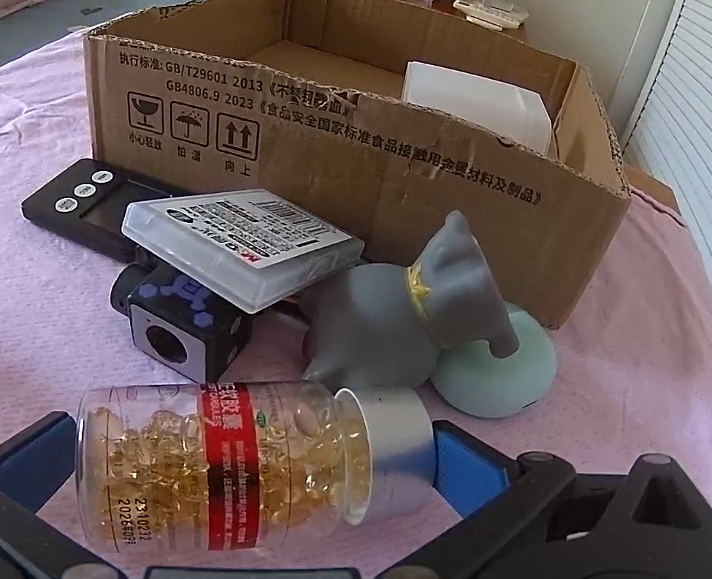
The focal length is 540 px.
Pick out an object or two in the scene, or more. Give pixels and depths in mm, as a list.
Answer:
- mint disc (497, 370): 194 mm

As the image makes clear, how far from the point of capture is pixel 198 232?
0.16m

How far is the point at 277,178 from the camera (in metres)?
0.23

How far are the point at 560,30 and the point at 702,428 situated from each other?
1.19 metres

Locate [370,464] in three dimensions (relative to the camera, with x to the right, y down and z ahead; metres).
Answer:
(0.004, 0.039, 0.119)

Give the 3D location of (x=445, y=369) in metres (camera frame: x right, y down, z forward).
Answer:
(0.033, 0.029, 0.196)

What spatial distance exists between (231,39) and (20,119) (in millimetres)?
157

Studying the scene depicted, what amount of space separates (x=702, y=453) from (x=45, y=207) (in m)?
0.33

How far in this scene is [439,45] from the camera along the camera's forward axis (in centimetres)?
40.3

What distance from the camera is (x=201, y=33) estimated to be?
311 millimetres

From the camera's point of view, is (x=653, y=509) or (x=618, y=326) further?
(x=618, y=326)

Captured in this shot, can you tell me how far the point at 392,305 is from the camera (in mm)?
177

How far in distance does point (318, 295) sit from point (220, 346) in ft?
0.13

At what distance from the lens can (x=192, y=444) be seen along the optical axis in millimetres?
111

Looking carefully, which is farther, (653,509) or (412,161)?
(412,161)

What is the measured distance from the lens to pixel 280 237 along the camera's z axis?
18.6 centimetres

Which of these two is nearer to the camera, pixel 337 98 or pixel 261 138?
pixel 337 98

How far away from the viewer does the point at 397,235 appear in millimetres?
232
